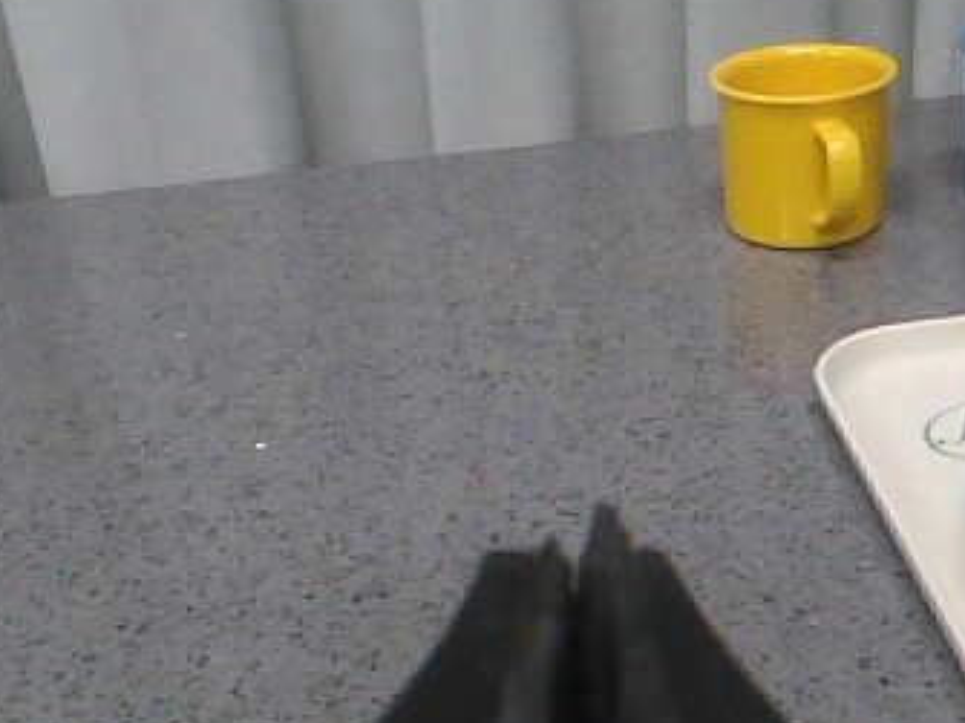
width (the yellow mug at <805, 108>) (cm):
6.6
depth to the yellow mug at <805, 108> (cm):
54.9
